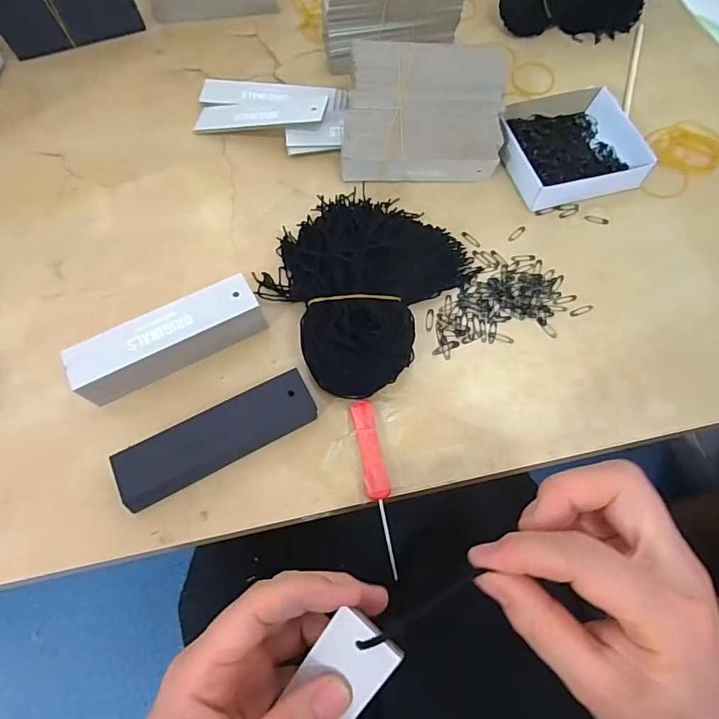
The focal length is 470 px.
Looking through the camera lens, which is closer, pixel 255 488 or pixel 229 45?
pixel 255 488

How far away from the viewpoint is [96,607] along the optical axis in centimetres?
91.9

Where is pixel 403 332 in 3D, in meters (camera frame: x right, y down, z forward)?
(0.029, -0.018, 0.314)

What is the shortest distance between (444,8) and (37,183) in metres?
0.395

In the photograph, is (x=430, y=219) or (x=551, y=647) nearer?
(x=551, y=647)

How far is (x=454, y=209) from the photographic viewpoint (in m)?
0.397

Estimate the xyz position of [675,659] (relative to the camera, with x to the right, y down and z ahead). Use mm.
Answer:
(115, 109, 170)

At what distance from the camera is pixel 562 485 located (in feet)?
0.668

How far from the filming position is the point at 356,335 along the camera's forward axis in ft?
0.967

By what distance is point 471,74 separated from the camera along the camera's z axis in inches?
15.48

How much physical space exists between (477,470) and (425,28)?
40.9 cm

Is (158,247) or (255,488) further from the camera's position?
(158,247)

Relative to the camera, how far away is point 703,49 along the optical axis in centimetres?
48.2

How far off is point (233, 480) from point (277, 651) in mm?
105

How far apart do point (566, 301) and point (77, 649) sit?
107.5cm

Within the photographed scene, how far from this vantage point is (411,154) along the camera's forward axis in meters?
0.391

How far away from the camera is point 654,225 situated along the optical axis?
39.4cm

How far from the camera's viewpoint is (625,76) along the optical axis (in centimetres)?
47.0

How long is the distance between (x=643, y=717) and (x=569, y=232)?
0.326 metres

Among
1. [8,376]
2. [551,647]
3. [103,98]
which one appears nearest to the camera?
[551,647]

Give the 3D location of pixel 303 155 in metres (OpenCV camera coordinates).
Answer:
(-0.050, -0.182, 0.417)

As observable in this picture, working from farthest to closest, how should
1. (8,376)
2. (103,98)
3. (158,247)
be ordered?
(103,98)
(158,247)
(8,376)

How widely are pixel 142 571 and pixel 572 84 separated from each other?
3.470 feet
